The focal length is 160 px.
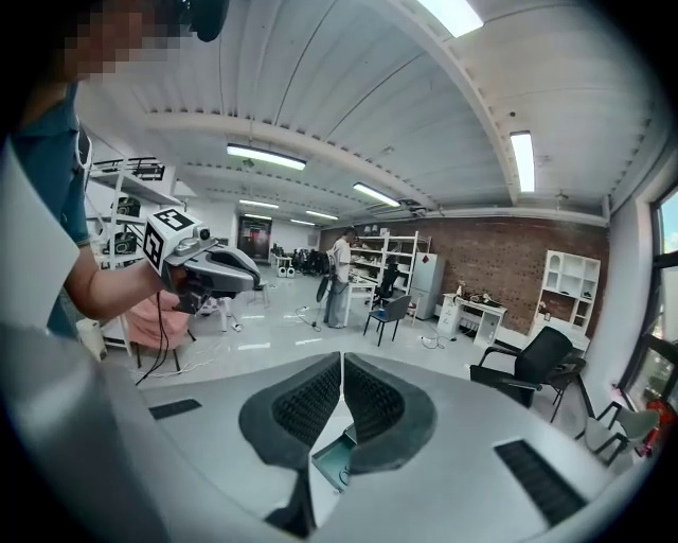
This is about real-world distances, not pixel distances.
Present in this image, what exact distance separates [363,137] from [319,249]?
4984 mm

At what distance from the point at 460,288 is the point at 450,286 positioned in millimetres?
335

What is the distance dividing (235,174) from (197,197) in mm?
3289

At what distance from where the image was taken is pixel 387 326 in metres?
3.249

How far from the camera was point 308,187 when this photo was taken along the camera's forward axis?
4375mm

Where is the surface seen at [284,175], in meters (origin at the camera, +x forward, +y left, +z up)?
(3.754, 1.480, 2.672)

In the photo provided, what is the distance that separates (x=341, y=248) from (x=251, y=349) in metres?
2.020

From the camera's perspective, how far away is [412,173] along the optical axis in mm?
2830

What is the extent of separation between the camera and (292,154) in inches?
105.76

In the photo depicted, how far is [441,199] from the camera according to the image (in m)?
3.715

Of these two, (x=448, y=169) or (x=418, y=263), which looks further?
(x=418, y=263)

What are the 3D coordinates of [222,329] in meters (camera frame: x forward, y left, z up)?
(2.079, 1.791, -0.818)

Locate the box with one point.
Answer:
(331, 462)

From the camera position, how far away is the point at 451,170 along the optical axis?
7.546ft

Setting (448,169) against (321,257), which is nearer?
(448,169)

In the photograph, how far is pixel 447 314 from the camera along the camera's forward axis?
3.261 metres

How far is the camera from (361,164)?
269.7 centimetres

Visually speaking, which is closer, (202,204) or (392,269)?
(392,269)
